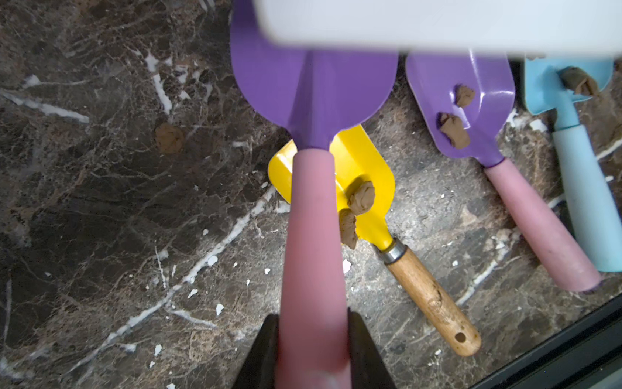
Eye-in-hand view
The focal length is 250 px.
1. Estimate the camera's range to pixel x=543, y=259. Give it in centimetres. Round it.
Maybe 19 centimetres.
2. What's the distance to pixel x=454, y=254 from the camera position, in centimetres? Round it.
It's roughly 20 centimetres from the lens.
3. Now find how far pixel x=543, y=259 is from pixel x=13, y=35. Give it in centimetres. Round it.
Around 40 centimetres.
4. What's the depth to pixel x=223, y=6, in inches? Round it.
The depth is 7 inches.
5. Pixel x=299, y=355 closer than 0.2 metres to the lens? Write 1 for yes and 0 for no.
1
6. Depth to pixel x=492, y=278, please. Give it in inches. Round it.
The camera is 8 inches from pixel x=492, y=278.
